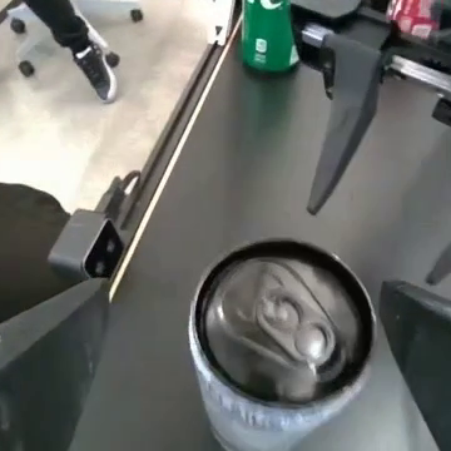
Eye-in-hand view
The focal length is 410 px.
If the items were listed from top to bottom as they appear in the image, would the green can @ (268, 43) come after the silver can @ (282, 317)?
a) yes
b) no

b)

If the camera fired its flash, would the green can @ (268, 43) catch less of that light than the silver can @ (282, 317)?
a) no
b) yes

b)

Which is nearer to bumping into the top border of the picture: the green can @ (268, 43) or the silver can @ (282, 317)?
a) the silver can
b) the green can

b)

